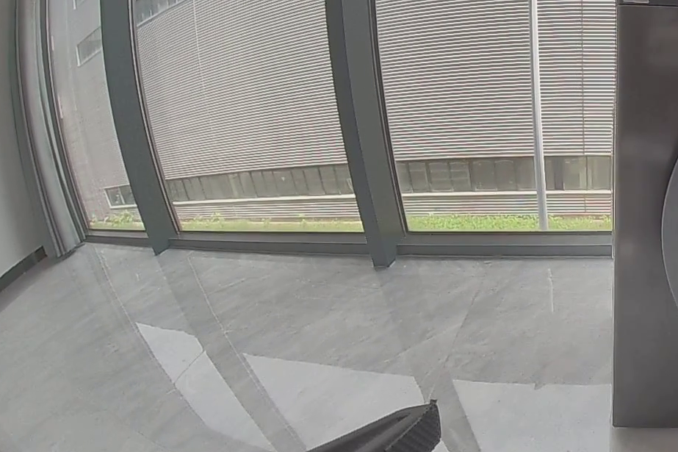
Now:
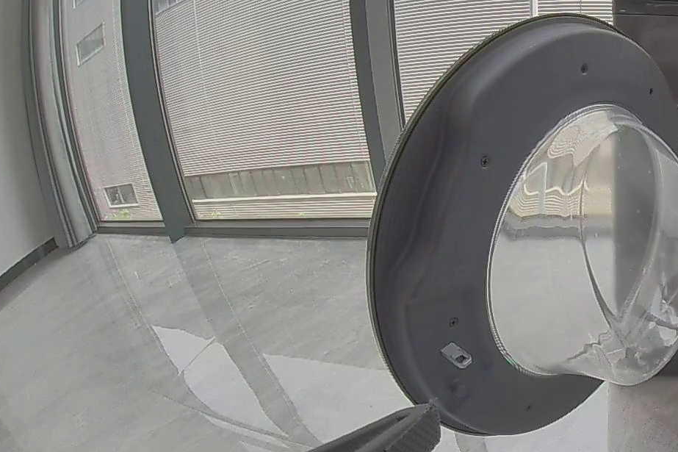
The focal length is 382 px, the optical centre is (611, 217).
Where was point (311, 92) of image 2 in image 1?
[292, 99]
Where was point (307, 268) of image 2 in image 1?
[288, 288]
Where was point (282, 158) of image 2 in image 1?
[264, 168]
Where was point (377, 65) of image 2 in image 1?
[358, 69]
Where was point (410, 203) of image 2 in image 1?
moved
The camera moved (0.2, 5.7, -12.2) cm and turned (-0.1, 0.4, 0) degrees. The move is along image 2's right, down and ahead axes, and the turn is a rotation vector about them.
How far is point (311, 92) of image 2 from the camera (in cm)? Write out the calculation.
Match in image 1: (292, 99)
Lens distortion: too large to triangulate
Depth by eye ≈ 121.4 cm
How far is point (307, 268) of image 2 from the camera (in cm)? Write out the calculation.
Match in image 1: (288, 288)
Lens distortion: too large to triangulate
Depth by eye ≈ 118.2 cm
